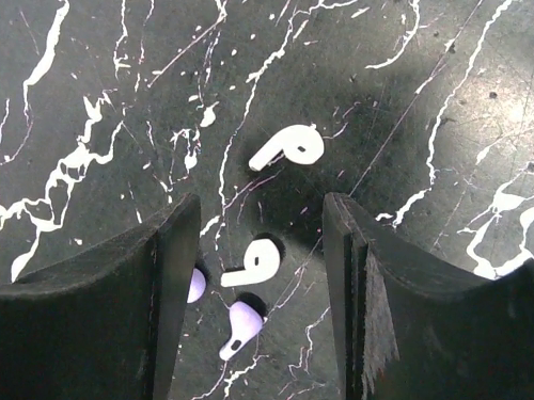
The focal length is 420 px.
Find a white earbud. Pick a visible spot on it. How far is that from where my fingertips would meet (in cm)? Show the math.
Where the fingertips would meet: pixel (260, 200), depth: about 14.9 cm
White earbud: pixel (300, 143), depth: about 16.9 cm
Forward = object depth - fingertip depth = 16.9 - 14.9 = 2.0 cm
Right of the fingertips: about 1.5 cm
Down from the fingertips: about -2.1 cm
Total distance = sqrt(forward^2 + right^2 + down^2) = sqrt(2.0^2 + 1.5^2 + (-2.1)^2) = 3.3 cm
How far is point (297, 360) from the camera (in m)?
0.19
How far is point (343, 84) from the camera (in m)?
0.17
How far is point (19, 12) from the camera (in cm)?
20.9
